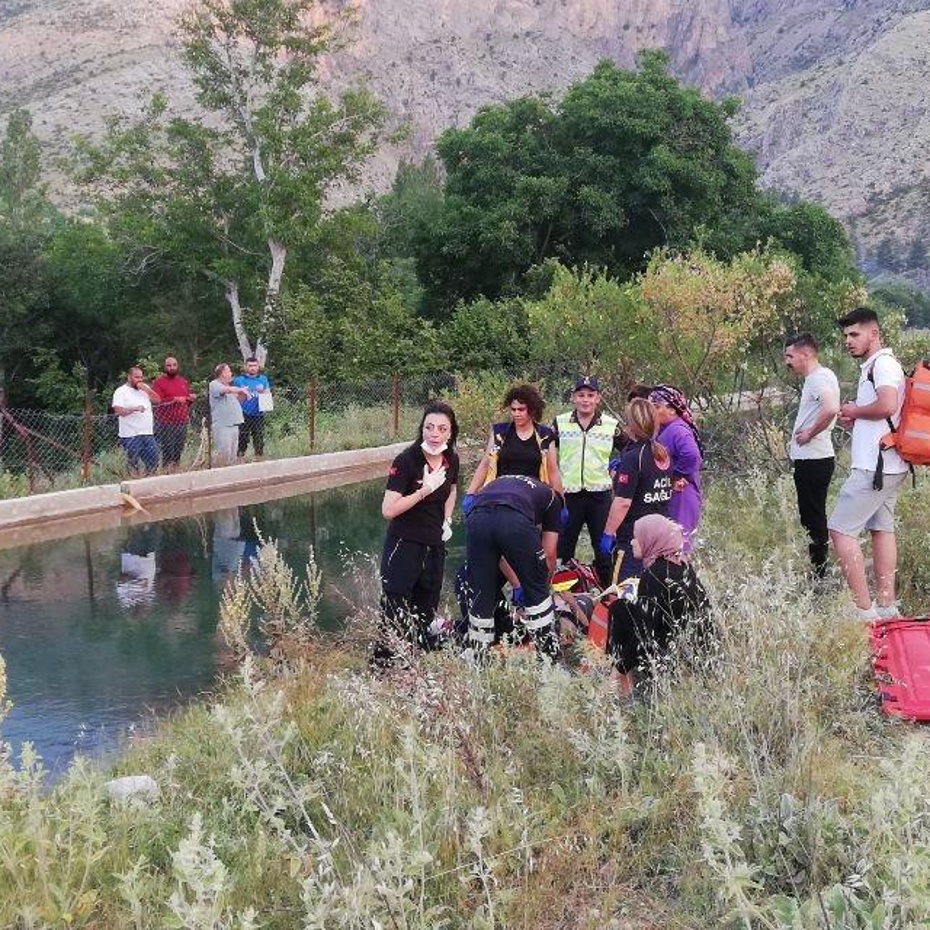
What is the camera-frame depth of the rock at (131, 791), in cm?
479.7
